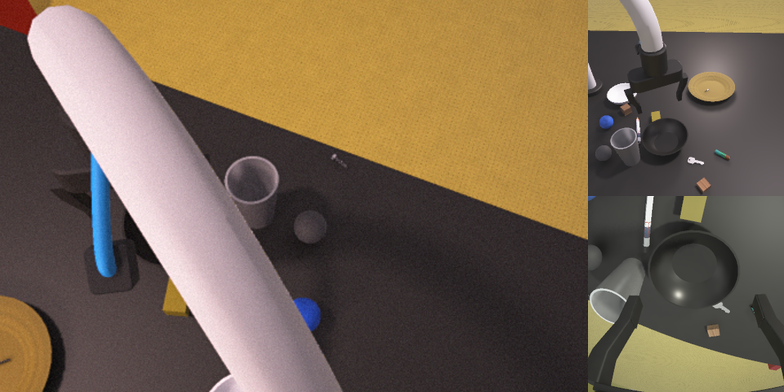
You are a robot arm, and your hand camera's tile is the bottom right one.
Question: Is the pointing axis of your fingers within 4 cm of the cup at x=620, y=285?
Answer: No.

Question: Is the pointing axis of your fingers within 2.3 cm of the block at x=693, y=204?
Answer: No.

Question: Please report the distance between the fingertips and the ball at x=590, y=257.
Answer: Around 19.1 cm to the ball at x=590, y=257.

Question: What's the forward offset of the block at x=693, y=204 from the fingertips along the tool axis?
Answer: 11.0 cm ahead.

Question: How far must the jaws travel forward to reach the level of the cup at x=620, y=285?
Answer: It's 4.3 cm.

